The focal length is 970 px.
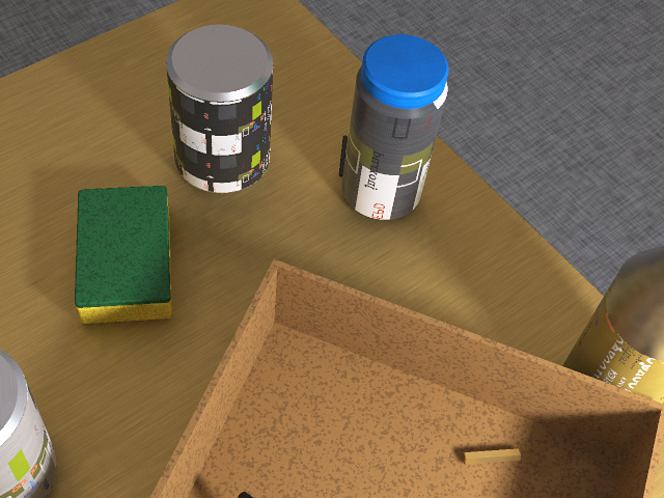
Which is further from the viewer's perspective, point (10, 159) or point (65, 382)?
point (10, 159)

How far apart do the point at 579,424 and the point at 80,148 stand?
425 mm

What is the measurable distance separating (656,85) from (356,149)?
4.902 ft

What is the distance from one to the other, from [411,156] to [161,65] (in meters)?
0.257

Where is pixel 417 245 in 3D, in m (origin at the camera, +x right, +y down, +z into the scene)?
(0.064, -0.003, 0.729)

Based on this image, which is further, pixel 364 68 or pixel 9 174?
pixel 9 174

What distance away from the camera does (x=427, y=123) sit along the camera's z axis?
2.138 ft

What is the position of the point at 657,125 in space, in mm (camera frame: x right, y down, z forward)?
(652, -249, 1942)

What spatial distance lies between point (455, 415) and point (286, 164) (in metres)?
0.242

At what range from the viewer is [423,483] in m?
0.621

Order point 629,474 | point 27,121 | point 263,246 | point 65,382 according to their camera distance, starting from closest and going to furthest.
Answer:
point 629,474 → point 65,382 → point 263,246 → point 27,121

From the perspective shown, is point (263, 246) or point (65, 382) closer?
point (65, 382)

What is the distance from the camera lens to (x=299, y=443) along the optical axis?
2.067ft

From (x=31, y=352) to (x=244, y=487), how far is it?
0.174m

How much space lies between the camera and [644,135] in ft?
6.310

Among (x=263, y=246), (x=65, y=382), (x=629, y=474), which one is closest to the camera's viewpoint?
(x=629, y=474)

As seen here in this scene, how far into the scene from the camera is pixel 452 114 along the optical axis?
1.914 meters

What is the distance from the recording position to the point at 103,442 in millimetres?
623

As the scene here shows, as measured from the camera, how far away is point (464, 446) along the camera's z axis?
0.638 meters

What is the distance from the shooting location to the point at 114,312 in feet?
2.167

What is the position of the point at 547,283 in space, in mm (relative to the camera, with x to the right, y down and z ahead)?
(160, 26, 719)

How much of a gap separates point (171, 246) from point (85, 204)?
0.224 feet

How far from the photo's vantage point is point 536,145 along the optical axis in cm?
188.6
